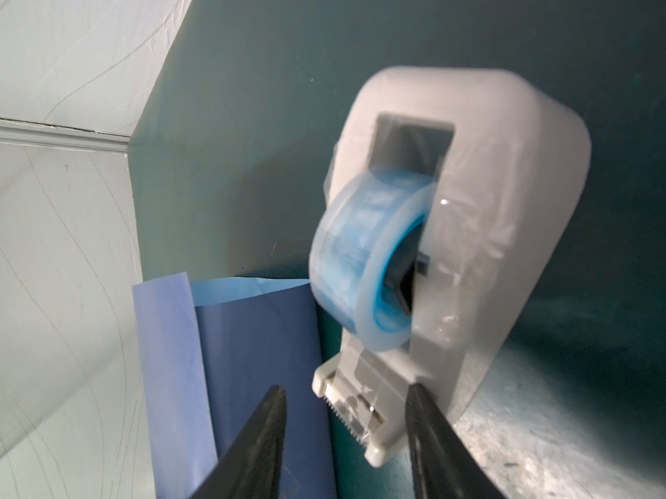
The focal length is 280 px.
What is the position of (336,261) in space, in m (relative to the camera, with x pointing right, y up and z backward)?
(0.001, -0.003, -0.068)

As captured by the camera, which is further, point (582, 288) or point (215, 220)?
point (215, 220)

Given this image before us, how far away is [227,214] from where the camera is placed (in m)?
0.273

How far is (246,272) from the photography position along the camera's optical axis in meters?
0.251

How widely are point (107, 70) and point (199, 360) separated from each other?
1.659 ft

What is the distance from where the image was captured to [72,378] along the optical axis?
604 mm

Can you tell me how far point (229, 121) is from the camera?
0.252 m

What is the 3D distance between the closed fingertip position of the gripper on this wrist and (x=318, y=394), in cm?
1.8

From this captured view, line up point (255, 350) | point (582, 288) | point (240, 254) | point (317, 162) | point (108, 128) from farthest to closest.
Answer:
point (108, 128), point (240, 254), point (317, 162), point (255, 350), point (582, 288)

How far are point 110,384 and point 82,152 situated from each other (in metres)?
0.476

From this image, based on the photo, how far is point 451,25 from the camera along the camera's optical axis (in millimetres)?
102

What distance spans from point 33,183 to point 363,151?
0.789 m

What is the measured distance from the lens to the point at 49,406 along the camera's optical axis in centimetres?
58.2

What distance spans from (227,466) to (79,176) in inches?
31.05

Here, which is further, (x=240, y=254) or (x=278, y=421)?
(x=240, y=254)

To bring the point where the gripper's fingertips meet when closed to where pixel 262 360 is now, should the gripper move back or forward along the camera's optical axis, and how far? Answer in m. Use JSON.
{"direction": "forward", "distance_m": 0.052}

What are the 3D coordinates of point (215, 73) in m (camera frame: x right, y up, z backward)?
(-0.111, 0.157, -0.267)

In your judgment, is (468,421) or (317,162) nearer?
(468,421)

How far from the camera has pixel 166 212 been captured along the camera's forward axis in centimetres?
44.2

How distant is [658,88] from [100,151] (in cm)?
85.3

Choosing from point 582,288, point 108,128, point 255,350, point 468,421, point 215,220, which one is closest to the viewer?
point 582,288

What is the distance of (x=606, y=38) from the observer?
0.235 ft

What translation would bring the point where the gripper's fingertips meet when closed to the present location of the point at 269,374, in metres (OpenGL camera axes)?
(-0.036, -0.014, -0.053)

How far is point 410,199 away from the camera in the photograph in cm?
6.3

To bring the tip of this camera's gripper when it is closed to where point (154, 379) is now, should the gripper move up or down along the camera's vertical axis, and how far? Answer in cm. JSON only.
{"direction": "down", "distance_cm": 3.1}

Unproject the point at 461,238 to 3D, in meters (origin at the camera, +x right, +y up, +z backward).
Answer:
(0.028, 0.002, -0.059)

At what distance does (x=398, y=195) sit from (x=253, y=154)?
0.186 meters
